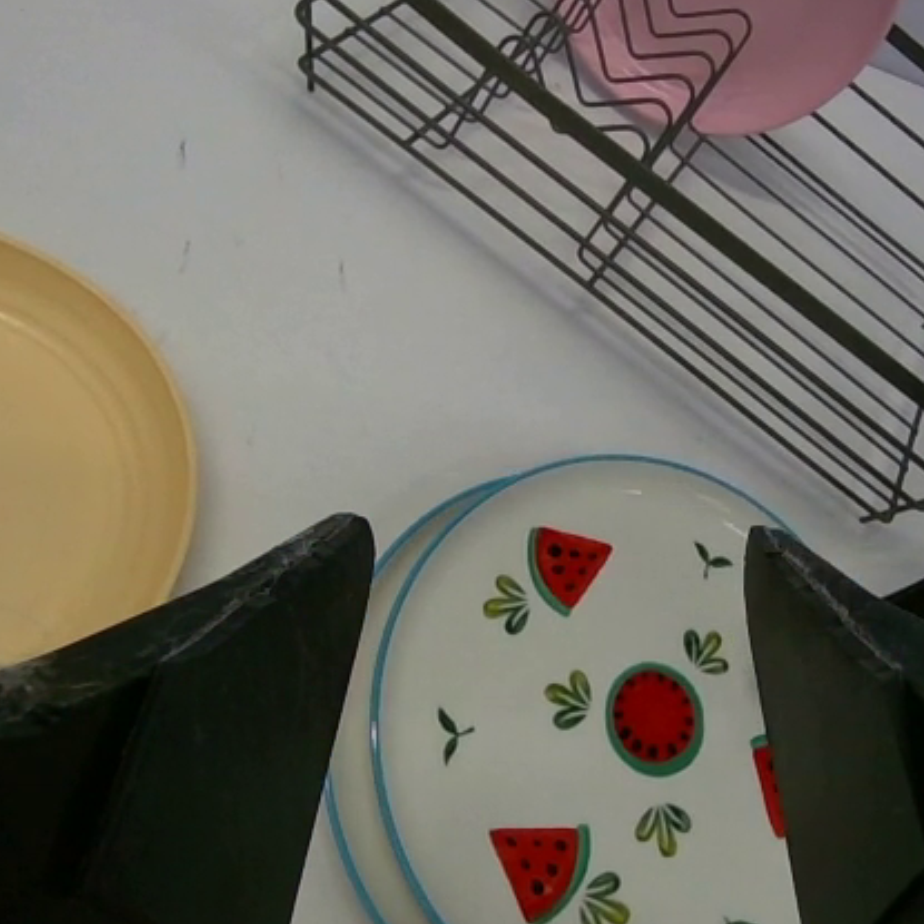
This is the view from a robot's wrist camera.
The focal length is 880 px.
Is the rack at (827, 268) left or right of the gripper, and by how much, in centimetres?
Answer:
right: 15.3 cm
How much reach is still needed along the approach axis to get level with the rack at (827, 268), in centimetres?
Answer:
35.3 cm
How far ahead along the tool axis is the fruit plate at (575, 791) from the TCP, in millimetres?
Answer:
23 mm
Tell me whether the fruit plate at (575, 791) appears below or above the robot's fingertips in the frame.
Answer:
below
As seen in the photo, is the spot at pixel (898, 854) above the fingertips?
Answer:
no
